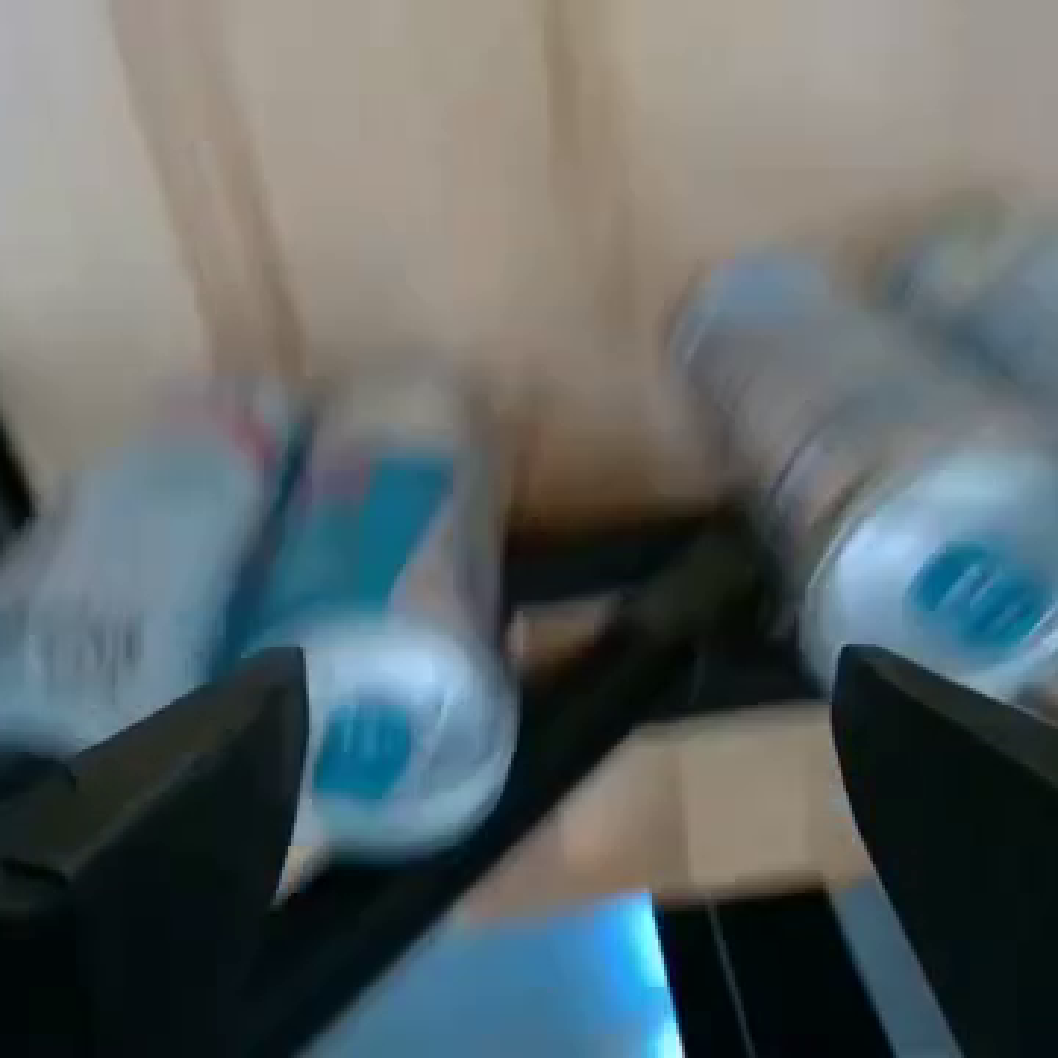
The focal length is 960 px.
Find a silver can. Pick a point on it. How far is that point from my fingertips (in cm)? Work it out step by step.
Where the fingertips would meet: pixel (587, 688), depth: about 10.9 cm
Silver can: pixel (377, 592), depth: about 17.0 cm
Forward = object depth - fingertip depth = 17.0 - 10.9 = 6.1 cm
Right of the fingertips: about -3.1 cm
Down from the fingertips: about -0.7 cm
Distance = sqrt(forward^2 + right^2 + down^2) = sqrt(6.1^2 + (-3.1)^2 + (-0.7)^2) = 6.9 cm
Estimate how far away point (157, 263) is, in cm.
26.1
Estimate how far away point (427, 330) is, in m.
0.27
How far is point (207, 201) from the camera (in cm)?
25.3
